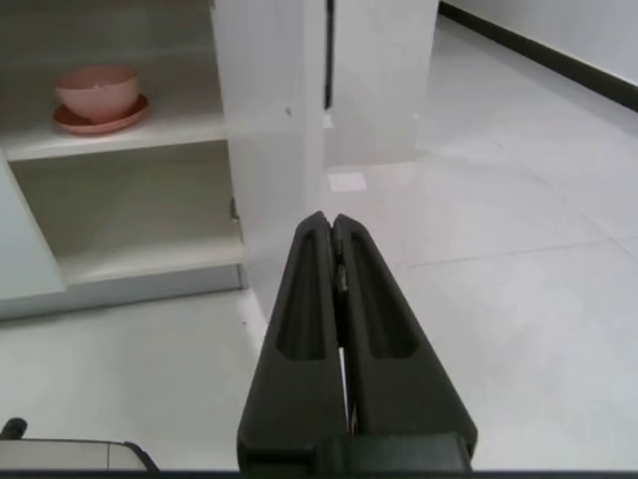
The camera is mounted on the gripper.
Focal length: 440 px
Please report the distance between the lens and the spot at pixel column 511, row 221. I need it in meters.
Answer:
1.156
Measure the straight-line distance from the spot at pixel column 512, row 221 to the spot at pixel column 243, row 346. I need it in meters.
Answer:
0.770
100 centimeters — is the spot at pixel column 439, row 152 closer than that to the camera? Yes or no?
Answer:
No.
